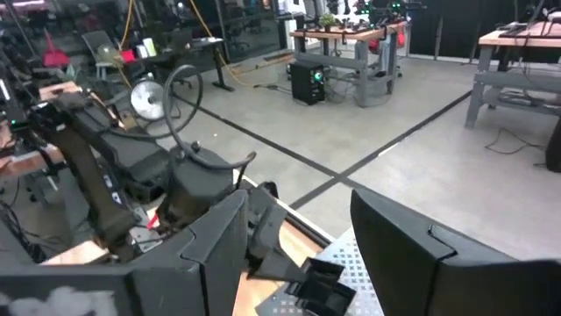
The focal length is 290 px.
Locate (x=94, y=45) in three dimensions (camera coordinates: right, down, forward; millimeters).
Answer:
(-2530, -1508, 3876)

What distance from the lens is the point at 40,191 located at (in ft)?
7.739

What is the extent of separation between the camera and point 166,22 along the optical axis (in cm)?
444.5

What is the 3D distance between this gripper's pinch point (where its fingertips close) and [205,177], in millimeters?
226

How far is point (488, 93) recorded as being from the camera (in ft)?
8.995

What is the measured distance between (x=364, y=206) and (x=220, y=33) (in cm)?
550.3

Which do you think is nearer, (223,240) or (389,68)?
(223,240)

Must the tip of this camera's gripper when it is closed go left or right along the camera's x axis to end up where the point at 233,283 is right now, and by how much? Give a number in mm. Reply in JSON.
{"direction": "left", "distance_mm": 24}

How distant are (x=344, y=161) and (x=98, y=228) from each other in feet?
7.018

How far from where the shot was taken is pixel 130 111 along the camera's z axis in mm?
3560

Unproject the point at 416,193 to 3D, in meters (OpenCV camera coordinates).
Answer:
(0.996, 0.274, 2.061)

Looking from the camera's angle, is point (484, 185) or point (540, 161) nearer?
point (484, 185)

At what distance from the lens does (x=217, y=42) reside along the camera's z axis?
459.2 centimetres

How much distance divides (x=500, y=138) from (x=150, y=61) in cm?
407.7

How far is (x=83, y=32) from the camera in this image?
4032mm

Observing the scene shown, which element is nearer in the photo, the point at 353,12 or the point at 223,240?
the point at 223,240

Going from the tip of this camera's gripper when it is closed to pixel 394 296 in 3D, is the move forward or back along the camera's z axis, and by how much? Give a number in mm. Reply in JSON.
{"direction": "back", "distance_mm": 31}

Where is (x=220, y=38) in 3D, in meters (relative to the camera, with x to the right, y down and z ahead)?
(-1.036, -2.071, 5.039)

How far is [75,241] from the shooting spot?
1729 millimetres

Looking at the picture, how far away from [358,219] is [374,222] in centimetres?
1.4

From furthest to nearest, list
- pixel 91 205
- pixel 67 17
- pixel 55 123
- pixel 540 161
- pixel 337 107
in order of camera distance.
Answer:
pixel 67 17 → pixel 337 107 → pixel 540 161 → pixel 91 205 → pixel 55 123

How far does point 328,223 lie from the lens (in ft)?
6.239

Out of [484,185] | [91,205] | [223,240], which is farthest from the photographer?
[484,185]

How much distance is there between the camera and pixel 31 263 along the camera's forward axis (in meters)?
1.455

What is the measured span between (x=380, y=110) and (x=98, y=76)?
3.659m

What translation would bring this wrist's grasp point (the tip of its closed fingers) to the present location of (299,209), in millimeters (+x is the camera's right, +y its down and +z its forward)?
(134, 367, 1949)

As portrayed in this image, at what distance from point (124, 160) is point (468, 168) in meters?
2.526
